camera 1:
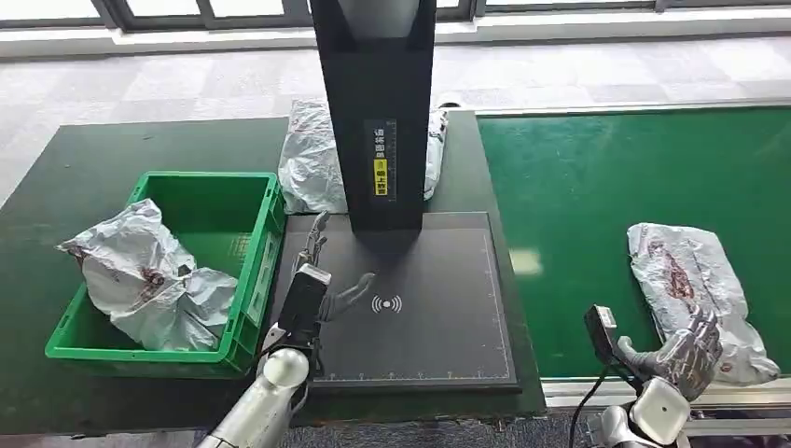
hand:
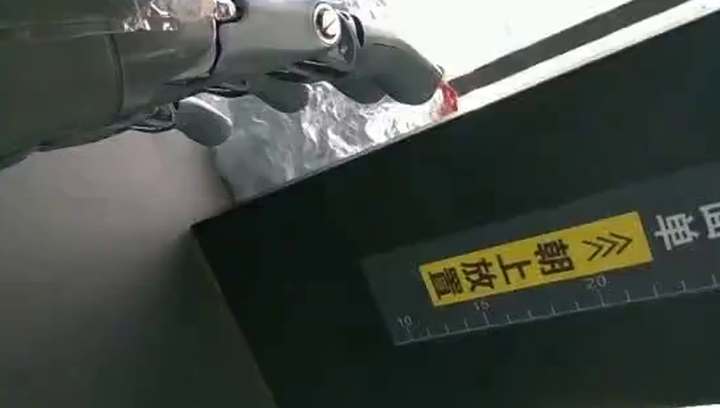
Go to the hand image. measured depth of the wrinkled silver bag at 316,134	366 mm
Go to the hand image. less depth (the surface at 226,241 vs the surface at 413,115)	the surface at 226,241
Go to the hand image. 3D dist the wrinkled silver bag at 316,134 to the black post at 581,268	190 mm
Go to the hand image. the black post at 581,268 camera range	228 mm
